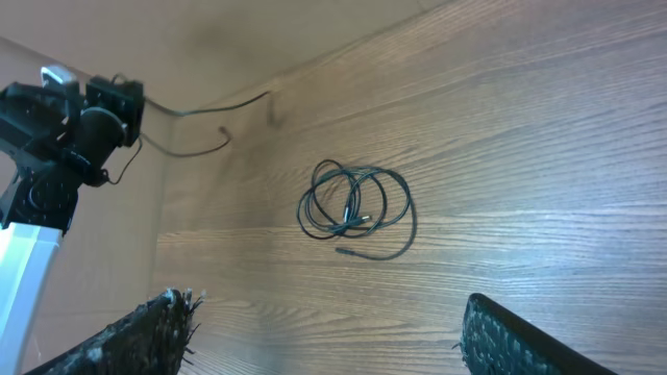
[INFO] spatial distance the surface at column 147, row 46 to the surface at column 291, row 172 (mm): 436
[INFO] the surface at column 349, row 334 depth (from camera) (mm): 576
[INFO] sensor-to-surface at column 34, row 316 distance (mm): 360
[INFO] the surface at column 147, row 46 camera depth (mm): 759
[INFO] camera range to the surface at column 371, row 235 (mm): 590
[INFO] the surface at column 291, row 172 observed depth (mm): 741
